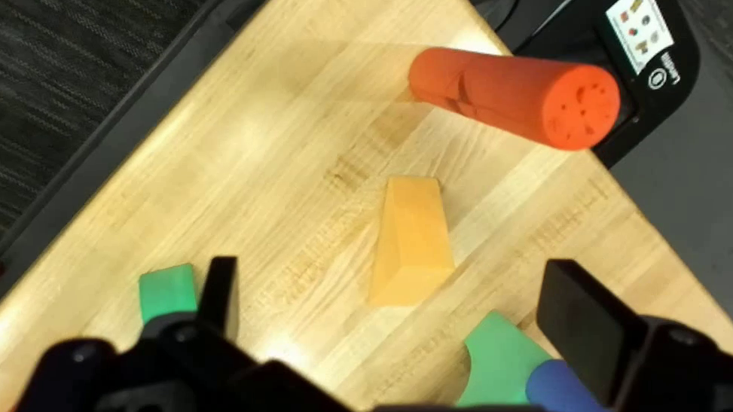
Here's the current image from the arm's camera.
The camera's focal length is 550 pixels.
will need to grip the orange wedge seen at (413, 239), how wide is it
Measure in millimeters. Answer: roughly 54 millimeters
what depth is the green half-round block seen at (168, 292) at
Measure in millimeters. Answer: It's 368 millimeters away.
How big is the orange wedge seen at (413, 239) along its longest side in millimeters? Answer: 97 millimeters.
Can you see whether the blue cylinder seen at (564, 390) or the red cylinder seen at (508, 97) is farther from the camera? Answer: The blue cylinder, it's more distant.
Depth reading at the green arch seen at (500, 360) in millimeters? Answer: The camera is 411 millimeters from the green arch seen at (500, 360).
